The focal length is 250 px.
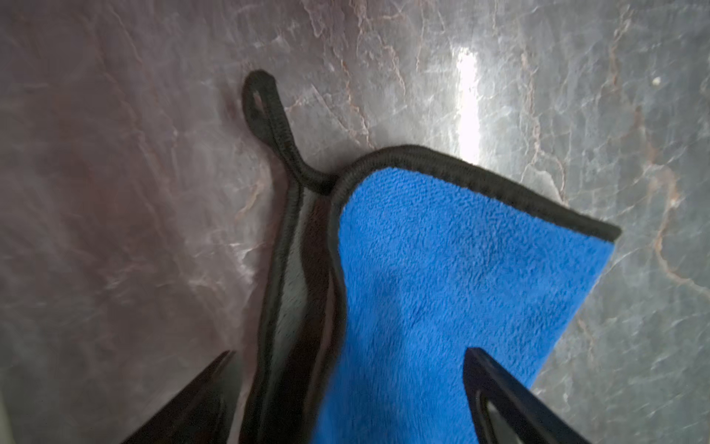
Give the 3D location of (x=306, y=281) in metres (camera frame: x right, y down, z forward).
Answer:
(-0.026, 0.032, 0.138)

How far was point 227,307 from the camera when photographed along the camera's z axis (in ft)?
0.481

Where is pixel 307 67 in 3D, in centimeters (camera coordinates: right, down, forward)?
(-2.3, -7.1, 12.4)

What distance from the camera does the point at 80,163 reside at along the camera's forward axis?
0.127m

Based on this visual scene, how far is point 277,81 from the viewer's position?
12.4cm

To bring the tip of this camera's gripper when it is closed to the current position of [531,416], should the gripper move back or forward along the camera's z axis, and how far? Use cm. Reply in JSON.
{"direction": "back", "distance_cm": 3.3}

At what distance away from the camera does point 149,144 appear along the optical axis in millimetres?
127

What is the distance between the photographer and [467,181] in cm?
11.4

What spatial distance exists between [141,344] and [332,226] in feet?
0.456

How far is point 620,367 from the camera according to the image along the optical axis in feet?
0.561

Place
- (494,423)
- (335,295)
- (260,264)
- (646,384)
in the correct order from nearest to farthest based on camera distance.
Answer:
1. (494,423)
2. (335,295)
3. (260,264)
4. (646,384)

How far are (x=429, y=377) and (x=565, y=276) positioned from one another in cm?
8.1

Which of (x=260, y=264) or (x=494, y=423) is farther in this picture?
(x=260, y=264)

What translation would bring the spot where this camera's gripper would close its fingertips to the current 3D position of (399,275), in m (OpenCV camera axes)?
(0.023, -0.024, 0.029)

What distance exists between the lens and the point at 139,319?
0.145 meters

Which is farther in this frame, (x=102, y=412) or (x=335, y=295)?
(x=102, y=412)

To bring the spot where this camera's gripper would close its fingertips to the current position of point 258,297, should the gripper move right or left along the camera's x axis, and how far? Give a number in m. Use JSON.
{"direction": "left", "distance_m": 0.056}

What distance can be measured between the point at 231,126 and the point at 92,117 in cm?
6.7

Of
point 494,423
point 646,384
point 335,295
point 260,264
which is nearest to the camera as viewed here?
point 494,423

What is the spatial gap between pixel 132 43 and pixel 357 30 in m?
0.107

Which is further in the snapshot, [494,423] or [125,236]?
[125,236]

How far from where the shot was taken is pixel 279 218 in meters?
0.138

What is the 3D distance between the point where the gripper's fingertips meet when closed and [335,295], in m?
0.032

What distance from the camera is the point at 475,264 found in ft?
0.400

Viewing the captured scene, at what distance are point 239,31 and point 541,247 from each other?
17.2 centimetres

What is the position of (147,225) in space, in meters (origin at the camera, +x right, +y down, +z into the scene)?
(-0.112, 0.003, 0.135)

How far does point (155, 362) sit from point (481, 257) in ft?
0.644
